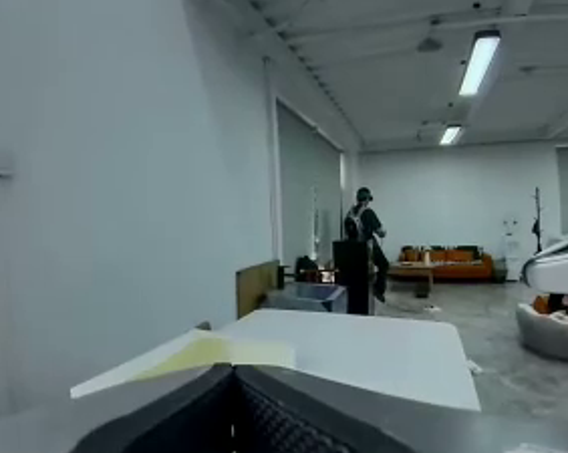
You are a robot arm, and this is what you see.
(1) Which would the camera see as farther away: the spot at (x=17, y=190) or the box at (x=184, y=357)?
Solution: The spot at (x=17, y=190), by depth.
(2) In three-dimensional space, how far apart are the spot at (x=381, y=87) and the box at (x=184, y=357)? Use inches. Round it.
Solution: Straight line: 152 in.
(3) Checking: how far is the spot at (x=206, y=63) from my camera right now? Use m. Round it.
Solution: I'd estimate 1.62 m.
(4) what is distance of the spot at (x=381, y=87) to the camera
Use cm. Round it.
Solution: It's about 356 cm away.
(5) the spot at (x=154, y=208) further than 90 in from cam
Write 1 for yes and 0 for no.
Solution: 0
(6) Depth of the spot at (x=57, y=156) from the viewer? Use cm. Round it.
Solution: Roughly 82 cm from the viewpoint.
